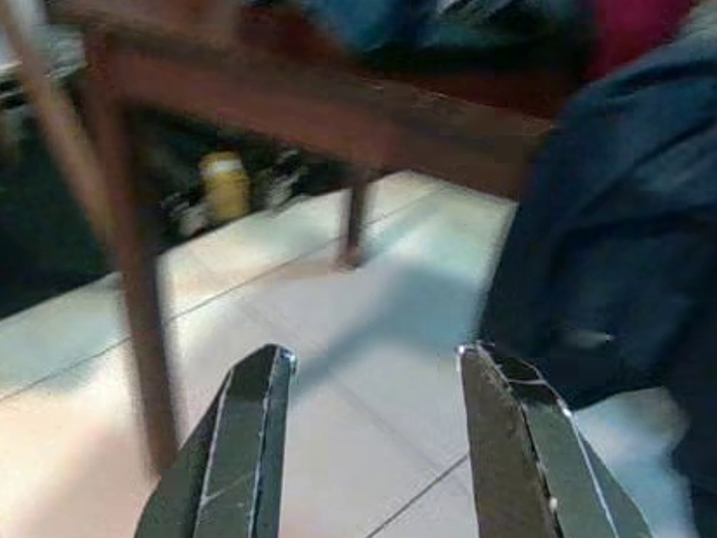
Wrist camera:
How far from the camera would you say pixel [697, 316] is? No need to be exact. Approximately 42cm
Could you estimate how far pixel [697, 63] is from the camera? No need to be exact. Approximately 43cm
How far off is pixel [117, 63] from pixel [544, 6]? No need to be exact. Approximately 36cm
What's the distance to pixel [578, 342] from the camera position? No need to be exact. Approximately 47cm
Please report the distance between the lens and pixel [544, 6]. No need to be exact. Approximately 47cm
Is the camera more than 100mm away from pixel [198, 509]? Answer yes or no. No
